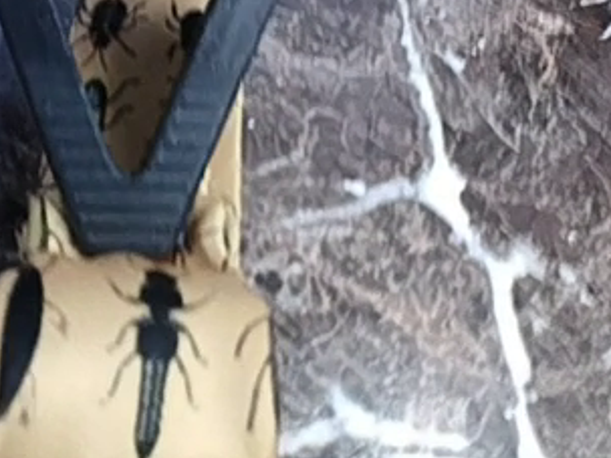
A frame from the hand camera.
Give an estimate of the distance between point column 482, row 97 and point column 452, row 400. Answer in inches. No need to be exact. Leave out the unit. 4
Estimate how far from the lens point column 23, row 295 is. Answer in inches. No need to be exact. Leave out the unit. 4
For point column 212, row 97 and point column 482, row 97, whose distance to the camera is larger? point column 482, row 97
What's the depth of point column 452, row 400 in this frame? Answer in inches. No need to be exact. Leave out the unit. 5
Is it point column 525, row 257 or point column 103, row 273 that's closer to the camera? point column 103, row 273
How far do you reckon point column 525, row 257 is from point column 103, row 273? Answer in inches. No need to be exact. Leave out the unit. 4
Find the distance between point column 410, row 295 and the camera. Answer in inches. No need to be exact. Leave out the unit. 6
